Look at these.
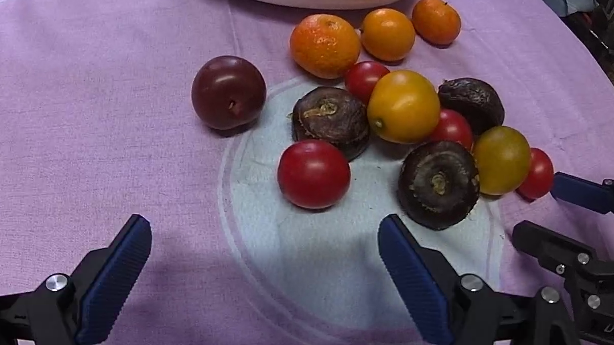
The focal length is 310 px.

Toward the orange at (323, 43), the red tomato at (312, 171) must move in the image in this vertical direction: up.
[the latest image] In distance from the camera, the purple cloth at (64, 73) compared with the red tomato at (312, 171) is farther.
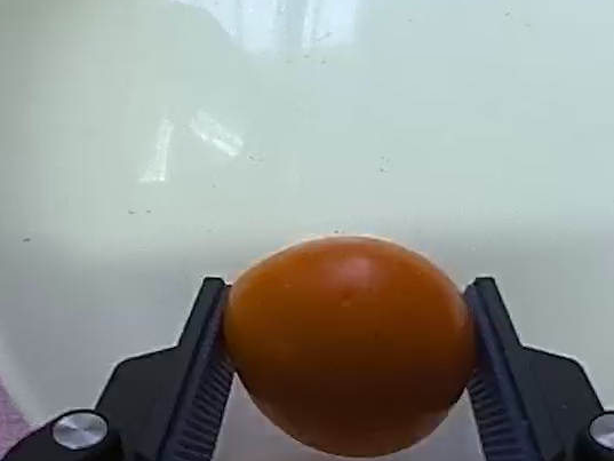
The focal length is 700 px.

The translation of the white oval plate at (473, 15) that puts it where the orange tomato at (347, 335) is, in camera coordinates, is 0.04 meters to the left, 0.06 meters down and 0.09 meters back.
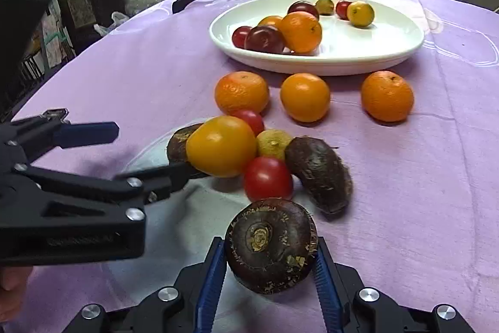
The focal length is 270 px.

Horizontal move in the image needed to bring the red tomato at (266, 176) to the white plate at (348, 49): right.
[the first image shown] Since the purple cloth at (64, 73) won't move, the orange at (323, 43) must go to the left in the image to meet it.
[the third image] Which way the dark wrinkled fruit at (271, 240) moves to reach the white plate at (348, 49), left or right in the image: right.
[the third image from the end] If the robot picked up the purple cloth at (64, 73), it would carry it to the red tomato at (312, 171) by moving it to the right in the frame.
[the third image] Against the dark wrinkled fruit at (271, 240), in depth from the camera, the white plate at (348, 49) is farther.
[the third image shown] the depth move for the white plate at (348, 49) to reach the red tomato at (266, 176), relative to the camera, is closer
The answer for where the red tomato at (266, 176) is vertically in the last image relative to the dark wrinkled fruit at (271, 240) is up.
